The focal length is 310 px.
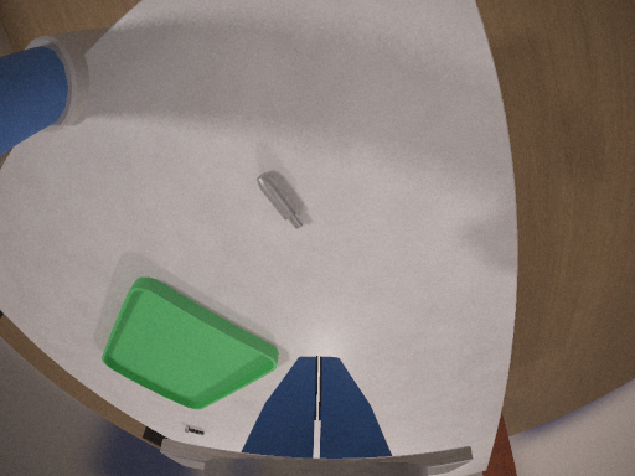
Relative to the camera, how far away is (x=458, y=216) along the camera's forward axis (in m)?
0.25

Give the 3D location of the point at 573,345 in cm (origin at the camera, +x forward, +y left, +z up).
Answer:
(175.6, -200.5, -84.0)

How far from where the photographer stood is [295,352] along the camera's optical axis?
1.265 feet

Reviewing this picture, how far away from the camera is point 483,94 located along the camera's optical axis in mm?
191

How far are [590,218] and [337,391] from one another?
1667 millimetres

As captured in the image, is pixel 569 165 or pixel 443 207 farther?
pixel 569 165

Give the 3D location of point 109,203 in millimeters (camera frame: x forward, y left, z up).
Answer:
(261, 207, 34)

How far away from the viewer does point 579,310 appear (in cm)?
150.6

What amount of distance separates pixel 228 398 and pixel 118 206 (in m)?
0.40

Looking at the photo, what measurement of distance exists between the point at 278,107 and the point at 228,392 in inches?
16.92

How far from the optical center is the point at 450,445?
2.231 ft

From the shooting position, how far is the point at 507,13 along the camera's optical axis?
684 mm

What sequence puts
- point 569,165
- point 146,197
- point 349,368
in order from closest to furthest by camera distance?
point 146,197 → point 349,368 → point 569,165

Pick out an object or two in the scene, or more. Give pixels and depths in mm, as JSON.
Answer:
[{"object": "plug", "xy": [279, 200], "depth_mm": 238}, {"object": "tray", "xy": [182, 347], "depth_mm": 396}]

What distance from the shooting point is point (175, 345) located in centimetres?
39.4

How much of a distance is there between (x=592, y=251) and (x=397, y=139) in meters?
1.75

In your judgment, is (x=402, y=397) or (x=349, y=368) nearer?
(x=349, y=368)

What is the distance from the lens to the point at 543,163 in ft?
3.22
